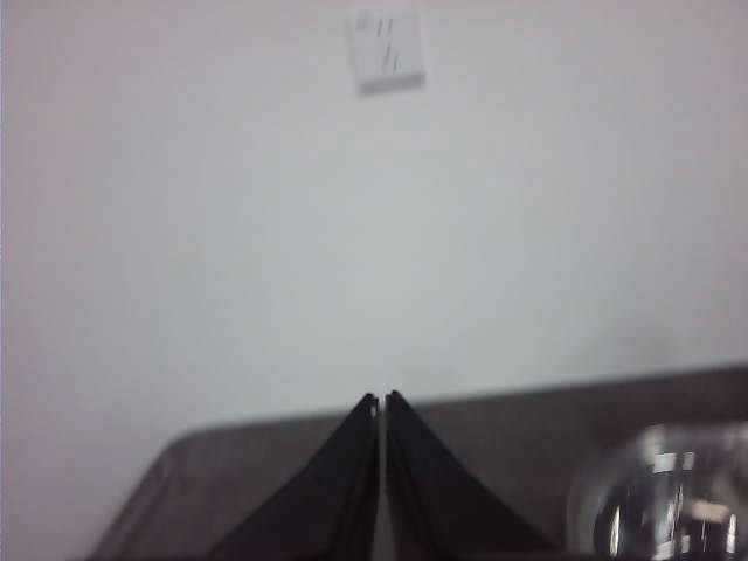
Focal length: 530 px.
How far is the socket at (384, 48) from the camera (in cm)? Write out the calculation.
Physical span ≈ 10.1 cm
Endpoints: (348, 53), (422, 44)
Span in pixels = √((422 − 348)² + (53 − 44)²) = 75 px
Depth = focal length × physical span ÷ span in pixels = 530 × 10.1 ÷ 75 = 71.4 cm
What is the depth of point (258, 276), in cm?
76.5
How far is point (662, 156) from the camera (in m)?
0.747
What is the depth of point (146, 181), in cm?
73.9
